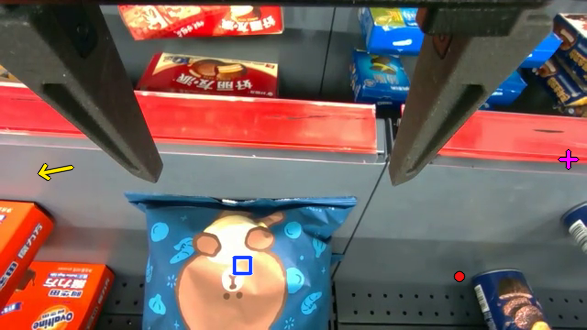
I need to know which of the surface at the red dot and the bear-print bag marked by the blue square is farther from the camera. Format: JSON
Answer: {"estimate": "surface at the red dot"}
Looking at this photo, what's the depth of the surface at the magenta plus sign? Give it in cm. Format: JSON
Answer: {"estimate_cm": 25.4}
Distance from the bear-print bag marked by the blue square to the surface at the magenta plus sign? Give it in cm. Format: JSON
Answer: {"estimate_cm": 29.0}
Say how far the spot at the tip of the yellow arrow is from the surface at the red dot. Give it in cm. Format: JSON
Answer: {"estimate_cm": 53.2}
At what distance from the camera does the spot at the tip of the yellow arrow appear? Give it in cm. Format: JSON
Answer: {"estimate_cm": 25.3}
